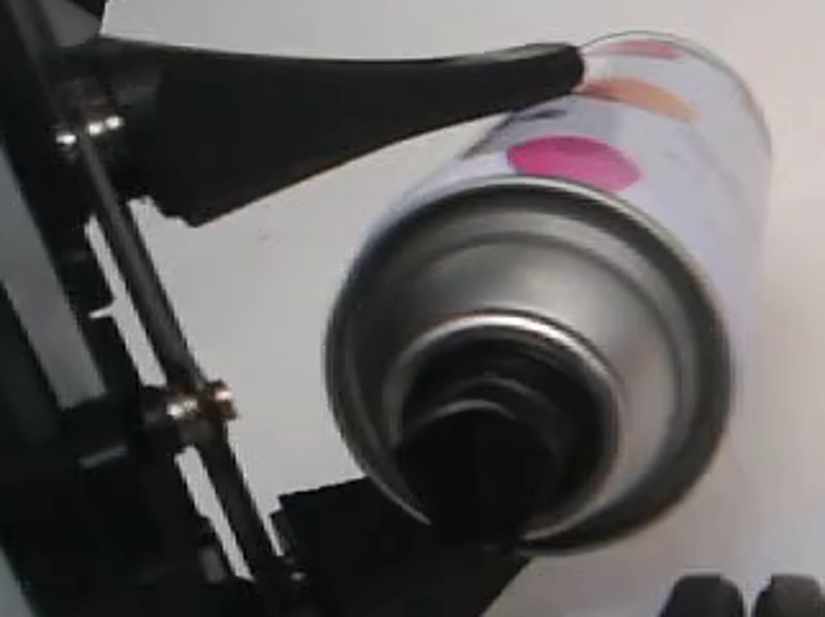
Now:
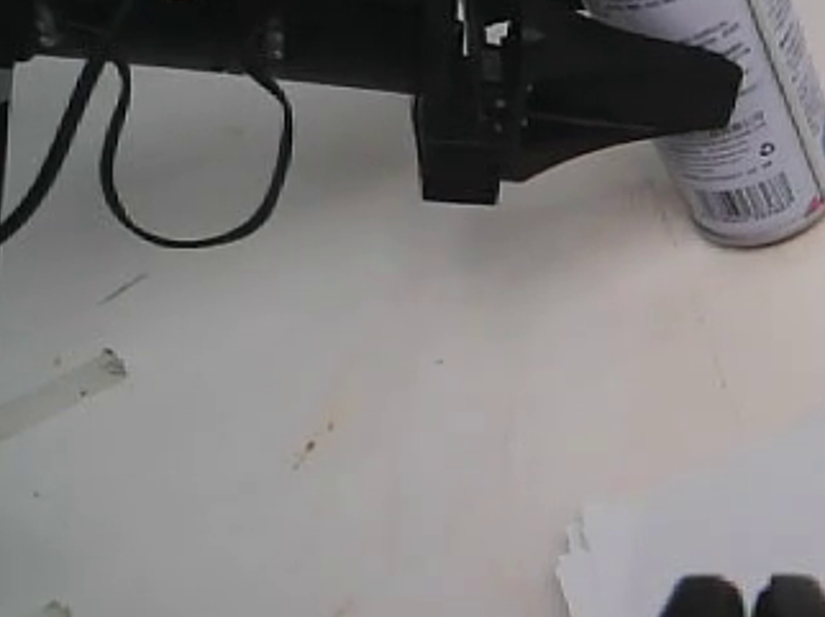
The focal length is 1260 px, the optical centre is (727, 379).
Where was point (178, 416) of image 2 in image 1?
hidden
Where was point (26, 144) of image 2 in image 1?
hidden
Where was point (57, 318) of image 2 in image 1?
hidden
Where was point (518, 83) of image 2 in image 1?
moved
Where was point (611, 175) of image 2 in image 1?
hidden
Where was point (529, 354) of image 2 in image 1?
hidden
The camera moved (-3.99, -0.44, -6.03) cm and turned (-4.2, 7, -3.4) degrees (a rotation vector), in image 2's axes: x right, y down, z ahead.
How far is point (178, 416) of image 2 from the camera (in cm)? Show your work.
In image 1: hidden, so can't triangulate
Estimated depth ≈ 48.9 cm
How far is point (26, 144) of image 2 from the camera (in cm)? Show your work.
In image 1: hidden, so can't triangulate
Estimated depth ≈ 63.0 cm
